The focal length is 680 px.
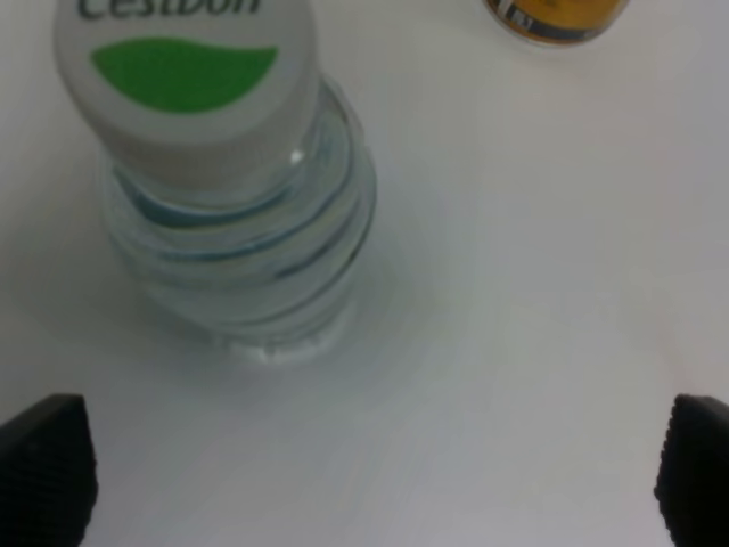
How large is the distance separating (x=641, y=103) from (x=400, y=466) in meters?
0.171

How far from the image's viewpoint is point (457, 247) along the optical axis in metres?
0.256

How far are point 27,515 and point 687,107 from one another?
273 mm

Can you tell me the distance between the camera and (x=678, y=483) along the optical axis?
0.116m

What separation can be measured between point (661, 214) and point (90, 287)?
0.700 ft

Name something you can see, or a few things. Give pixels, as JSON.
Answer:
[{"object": "bottle", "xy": [229, 205]}]

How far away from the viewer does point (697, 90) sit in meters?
0.280

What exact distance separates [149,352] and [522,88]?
0.566 feet

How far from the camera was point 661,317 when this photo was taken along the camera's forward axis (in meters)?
0.259

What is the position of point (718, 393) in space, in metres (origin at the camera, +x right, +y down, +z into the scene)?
(0.131, 0.043, 0.256)

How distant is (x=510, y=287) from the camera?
25.5 cm

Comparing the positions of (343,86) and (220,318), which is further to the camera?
(343,86)

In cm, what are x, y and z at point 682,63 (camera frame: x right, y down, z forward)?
(13.0, -8.7, 28.2)

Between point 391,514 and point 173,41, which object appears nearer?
point 173,41

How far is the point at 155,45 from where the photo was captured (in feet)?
0.249

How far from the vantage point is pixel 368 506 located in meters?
0.235

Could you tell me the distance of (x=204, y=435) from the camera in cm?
23.4

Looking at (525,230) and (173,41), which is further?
(525,230)
